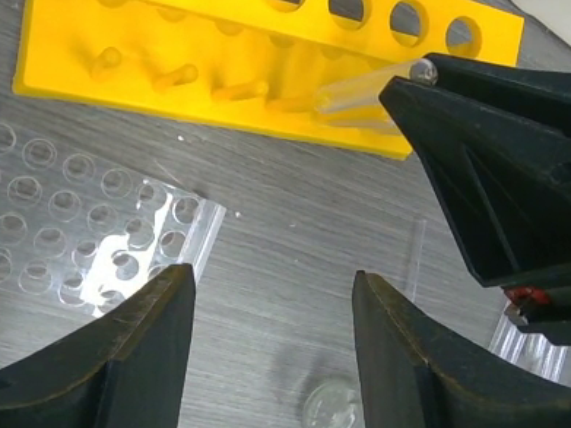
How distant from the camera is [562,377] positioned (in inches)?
18.37

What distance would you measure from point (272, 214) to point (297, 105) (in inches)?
2.65

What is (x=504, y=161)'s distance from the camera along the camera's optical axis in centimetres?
17.7

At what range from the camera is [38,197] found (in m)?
0.269

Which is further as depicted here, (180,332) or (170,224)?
(170,224)

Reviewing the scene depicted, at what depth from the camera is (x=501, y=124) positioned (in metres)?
0.174

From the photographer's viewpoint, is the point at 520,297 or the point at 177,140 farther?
the point at 177,140

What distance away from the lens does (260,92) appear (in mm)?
304

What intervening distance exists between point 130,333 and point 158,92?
22.4 cm

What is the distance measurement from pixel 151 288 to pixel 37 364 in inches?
1.69

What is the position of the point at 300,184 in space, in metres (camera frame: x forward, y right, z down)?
(0.354, 0.009, -0.018)

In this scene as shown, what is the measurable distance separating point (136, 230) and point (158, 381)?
18.9cm

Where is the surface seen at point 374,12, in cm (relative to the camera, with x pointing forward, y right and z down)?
(25.7, 4.0, -9.1)

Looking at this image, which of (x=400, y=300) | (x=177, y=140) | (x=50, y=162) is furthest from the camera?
(x=177, y=140)

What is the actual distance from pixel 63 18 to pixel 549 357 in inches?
16.57

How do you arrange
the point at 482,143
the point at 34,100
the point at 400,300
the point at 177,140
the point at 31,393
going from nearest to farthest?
1. the point at 31,393
2. the point at 400,300
3. the point at 482,143
4. the point at 34,100
5. the point at 177,140

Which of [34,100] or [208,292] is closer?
[34,100]

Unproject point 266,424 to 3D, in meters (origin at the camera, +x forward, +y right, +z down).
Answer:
(0.367, -0.012, 0.135)

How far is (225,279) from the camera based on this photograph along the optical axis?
1.127ft

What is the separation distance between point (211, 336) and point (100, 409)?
0.906ft

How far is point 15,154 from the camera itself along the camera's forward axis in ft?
0.862

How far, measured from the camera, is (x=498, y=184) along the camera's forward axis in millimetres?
188

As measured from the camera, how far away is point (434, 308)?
406 millimetres
